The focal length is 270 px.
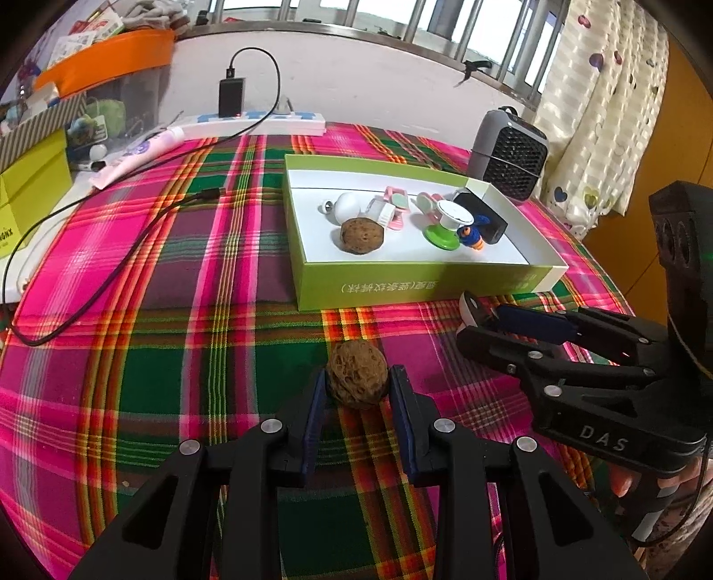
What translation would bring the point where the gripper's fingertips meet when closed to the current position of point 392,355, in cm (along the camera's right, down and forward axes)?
(2.0, -0.7, 1.4)

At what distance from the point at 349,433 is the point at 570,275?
32.6 cm

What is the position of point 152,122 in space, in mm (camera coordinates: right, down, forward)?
(-410, -363, 344)

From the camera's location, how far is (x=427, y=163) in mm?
377

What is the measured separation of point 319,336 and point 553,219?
49.6cm

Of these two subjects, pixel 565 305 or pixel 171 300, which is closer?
pixel 171 300

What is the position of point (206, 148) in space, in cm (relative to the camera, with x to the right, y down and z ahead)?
(-20.0, -20.6, 28.2)

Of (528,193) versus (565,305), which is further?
(528,193)

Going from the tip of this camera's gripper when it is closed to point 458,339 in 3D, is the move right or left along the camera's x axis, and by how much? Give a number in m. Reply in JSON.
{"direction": "right", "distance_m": 0.056}

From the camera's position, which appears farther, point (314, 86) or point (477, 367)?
point (314, 86)

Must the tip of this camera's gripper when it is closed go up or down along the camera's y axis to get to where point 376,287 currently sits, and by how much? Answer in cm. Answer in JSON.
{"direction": "up", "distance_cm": 4.3}

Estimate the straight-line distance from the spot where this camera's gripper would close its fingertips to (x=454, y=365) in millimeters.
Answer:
59

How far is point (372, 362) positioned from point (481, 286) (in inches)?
4.37

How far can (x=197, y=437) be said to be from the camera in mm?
95

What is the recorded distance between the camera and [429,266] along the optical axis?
14.5cm

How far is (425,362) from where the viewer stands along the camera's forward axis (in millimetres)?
145

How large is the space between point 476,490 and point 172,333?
14.9cm

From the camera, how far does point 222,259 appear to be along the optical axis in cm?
16.3

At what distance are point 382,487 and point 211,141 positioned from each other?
0.434 meters

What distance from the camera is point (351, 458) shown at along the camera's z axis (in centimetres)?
10.6

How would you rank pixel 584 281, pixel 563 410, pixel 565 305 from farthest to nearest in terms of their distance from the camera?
1. pixel 584 281
2. pixel 565 305
3. pixel 563 410

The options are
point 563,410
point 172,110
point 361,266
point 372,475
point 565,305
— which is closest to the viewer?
point 563,410

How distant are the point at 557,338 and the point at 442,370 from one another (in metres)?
0.079

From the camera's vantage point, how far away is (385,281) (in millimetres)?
145

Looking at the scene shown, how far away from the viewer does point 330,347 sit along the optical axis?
14.0 cm

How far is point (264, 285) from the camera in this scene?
15.6 centimetres

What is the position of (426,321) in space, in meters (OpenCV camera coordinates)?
(0.043, 0.011, 0.164)
